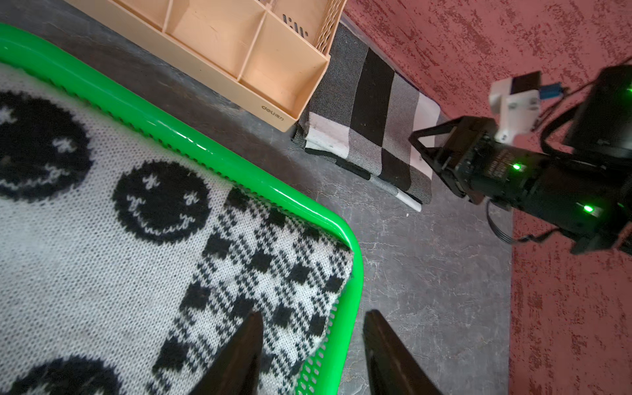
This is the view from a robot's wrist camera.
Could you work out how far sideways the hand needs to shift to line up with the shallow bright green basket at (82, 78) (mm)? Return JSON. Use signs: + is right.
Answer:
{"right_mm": -164}
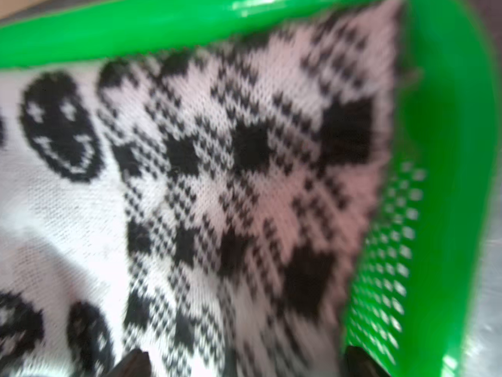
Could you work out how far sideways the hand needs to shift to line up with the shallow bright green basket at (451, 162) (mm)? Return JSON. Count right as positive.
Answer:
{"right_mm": 75}
